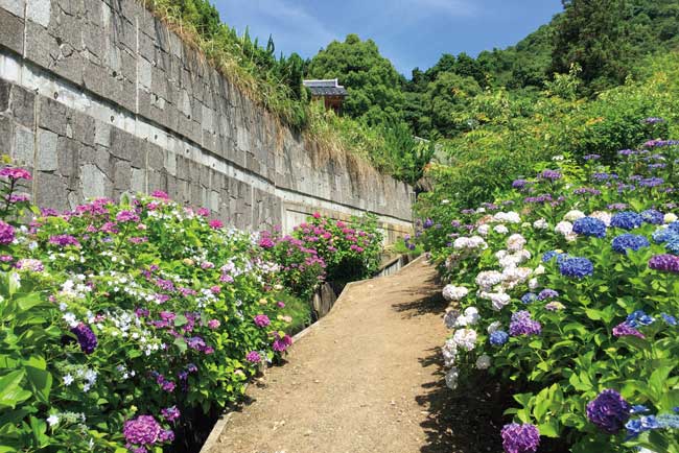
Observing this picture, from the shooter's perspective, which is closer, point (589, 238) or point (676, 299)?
point (676, 299)

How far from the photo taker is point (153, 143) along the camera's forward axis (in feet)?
19.0

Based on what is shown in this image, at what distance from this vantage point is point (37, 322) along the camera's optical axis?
1734mm

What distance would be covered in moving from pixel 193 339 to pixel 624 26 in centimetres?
3235

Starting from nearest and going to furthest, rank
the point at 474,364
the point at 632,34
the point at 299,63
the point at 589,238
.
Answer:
1. the point at 589,238
2. the point at 474,364
3. the point at 299,63
4. the point at 632,34

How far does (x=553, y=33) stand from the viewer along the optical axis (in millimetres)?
29656

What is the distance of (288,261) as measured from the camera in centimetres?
775

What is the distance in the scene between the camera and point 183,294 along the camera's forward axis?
320 cm

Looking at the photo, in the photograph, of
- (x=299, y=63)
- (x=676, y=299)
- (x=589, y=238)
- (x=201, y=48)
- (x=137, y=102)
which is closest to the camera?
(x=676, y=299)

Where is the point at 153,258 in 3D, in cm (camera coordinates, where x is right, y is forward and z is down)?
(-118, 334, 20)

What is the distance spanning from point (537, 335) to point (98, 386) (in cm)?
205

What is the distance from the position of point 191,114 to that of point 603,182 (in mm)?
4848

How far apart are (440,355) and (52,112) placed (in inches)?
162

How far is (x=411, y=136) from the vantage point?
18.4m

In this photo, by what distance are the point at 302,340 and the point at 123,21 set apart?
158 inches

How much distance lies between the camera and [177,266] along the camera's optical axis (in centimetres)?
369

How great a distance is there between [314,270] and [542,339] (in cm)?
553

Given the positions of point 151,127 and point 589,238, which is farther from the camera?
point 151,127

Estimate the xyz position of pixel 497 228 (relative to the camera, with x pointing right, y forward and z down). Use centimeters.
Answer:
(119, 394, 1)

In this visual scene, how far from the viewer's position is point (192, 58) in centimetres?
685

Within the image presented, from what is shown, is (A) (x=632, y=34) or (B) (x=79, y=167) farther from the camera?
(A) (x=632, y=34)

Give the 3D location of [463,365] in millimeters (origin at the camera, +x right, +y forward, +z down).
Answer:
(818, 3469, 921)

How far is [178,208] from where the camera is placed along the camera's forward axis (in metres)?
4.27
